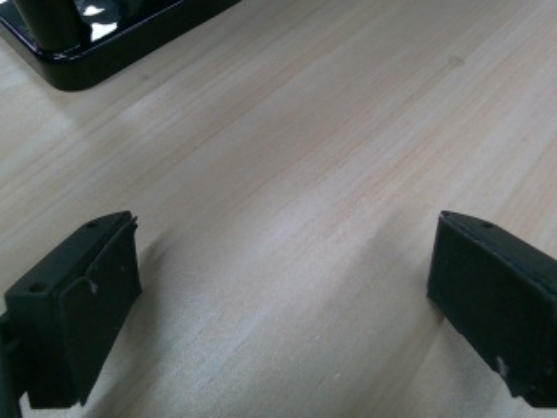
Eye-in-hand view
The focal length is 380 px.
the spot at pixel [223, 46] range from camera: 147 mm
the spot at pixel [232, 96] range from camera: 134 mm
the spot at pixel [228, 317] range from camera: 98 mm
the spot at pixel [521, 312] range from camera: 67 mm
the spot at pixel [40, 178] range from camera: 112 mm
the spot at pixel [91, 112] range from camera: 126 mm
